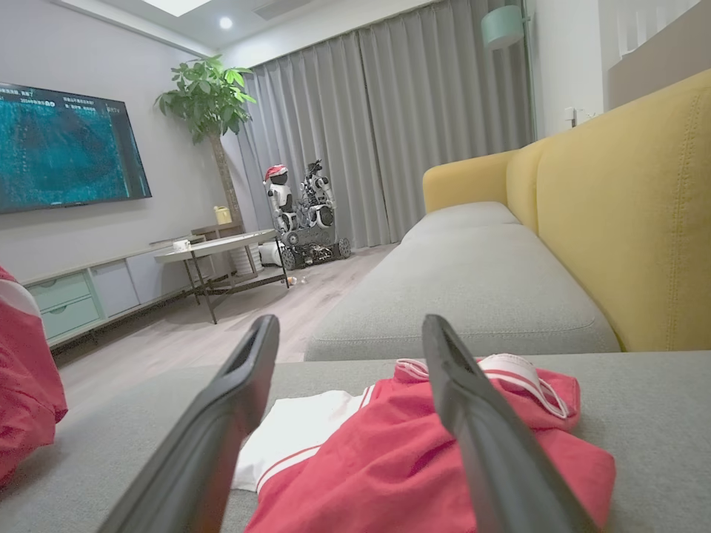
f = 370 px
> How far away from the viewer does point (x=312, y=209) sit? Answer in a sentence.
Point (x=312, y=209) appears at a camera distance of 3.70m.
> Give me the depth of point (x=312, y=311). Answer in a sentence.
Point (x=312, y=311) has a depth from the camera of 2.07m.
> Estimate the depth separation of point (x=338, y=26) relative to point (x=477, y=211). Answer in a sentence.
Point (x=338, y=26) sits deeper in the scene than point (x=477, y=211), by 1.34m.
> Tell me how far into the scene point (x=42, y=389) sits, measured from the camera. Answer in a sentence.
The distance from the camera to point (x=42, y=389) is 0.39m.
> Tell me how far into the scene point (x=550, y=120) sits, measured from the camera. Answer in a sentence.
Point (x=550, y=120) appears at a camera distance of 2.58m.
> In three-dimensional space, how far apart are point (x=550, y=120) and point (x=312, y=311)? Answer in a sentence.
Measured point to point, point (x=550, y=120) and point (x=312, y=311) are 2.08m apart.
